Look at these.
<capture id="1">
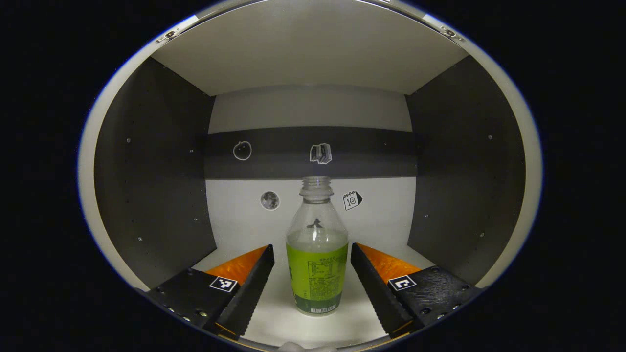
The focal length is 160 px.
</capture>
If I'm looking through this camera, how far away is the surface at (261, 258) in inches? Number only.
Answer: 4.3
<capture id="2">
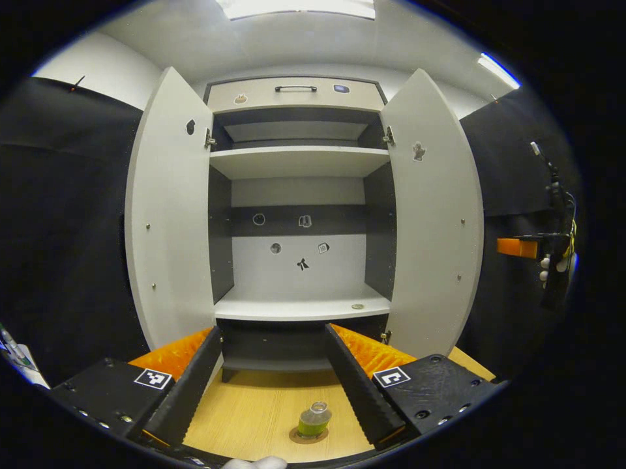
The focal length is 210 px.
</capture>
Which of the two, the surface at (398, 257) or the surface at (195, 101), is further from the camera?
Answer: surface at (398, 257)
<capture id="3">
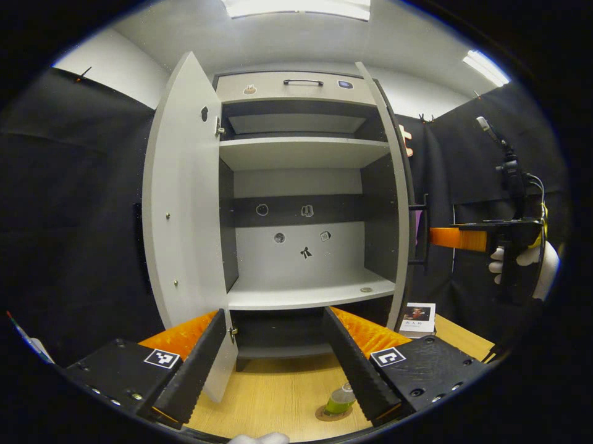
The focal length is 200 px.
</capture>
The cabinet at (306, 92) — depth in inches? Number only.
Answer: 16.6
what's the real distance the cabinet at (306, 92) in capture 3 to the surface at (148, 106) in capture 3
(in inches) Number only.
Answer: 35.0
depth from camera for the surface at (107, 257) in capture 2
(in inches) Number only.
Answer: 21.7
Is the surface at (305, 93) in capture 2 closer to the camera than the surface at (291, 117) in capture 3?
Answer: Yep.
